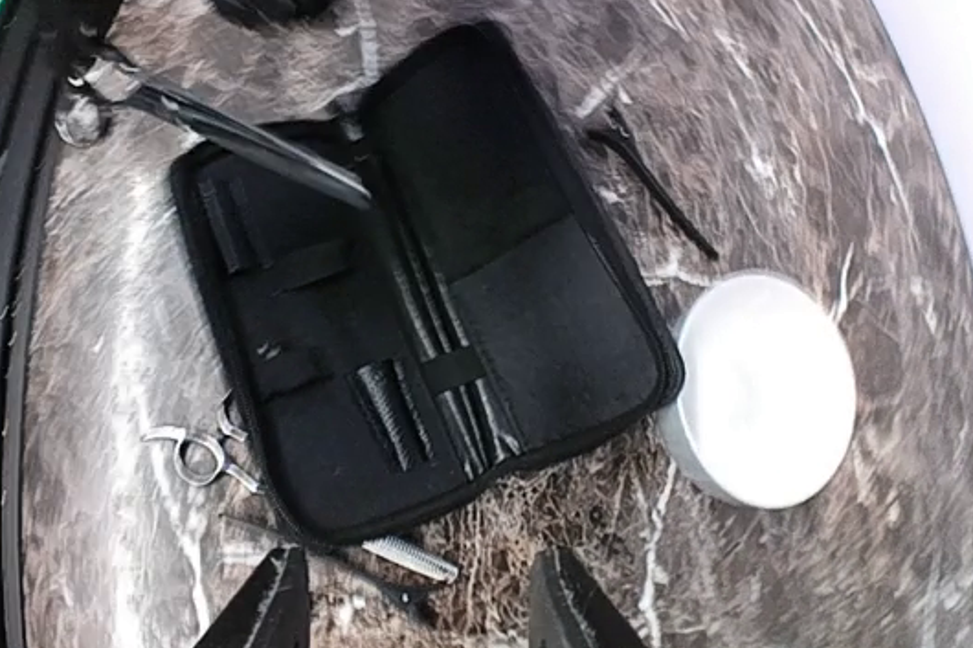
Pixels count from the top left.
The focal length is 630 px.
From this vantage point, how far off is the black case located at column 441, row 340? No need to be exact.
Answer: About 31 cm
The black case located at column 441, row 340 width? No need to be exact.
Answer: About 19 cm
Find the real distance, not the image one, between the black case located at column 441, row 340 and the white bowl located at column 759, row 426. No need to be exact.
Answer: About 16 cm
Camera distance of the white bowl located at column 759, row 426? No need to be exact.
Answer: About 26 cm
